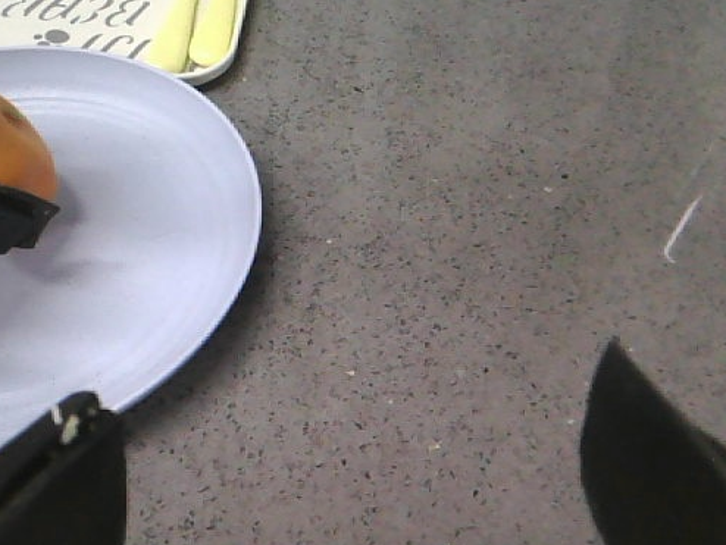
Operator: Point to a plate, then give the depth in inches.
Robot: [88, 301], 12.4 inches
Operator: depth check: the spot at [620, 179] vs the spot at [519, 528], which is farther
Robot: The spot at [620, 179]
Operator: What depth would a depth sensor at the camera report for the spot at [50, 175], in inches?
Robot: 11.6 inches
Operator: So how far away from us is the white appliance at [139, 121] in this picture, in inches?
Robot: Not in view
